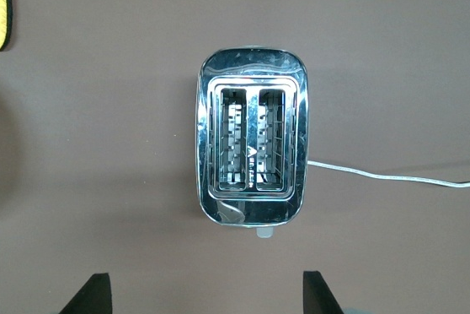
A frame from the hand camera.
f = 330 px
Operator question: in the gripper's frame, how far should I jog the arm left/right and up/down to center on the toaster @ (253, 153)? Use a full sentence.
The in-plane displacement from the gripper axis to the toaster @ (253, 153) amounts to 0.047 m right and 0.035 m up.
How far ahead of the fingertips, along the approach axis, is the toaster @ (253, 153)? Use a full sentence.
Counting only the direction the gripper points, the toaster @ (253, 153) is ahead of the jaw tips by 0.286 m.
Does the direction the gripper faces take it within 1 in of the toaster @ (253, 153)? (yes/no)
no
